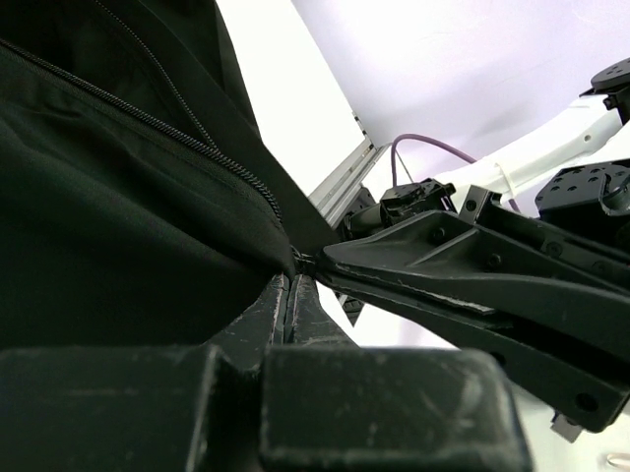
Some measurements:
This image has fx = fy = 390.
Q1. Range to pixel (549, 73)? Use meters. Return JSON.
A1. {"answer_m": 0.592}

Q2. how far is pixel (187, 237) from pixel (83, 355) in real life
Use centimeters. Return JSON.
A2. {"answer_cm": 16.0}

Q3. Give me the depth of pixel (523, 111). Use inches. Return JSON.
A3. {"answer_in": 25.1}

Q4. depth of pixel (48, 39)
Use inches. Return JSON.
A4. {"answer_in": 8.7}

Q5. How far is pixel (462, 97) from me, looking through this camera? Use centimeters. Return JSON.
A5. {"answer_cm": 66.2}

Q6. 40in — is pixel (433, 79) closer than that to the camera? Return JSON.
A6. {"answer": true}

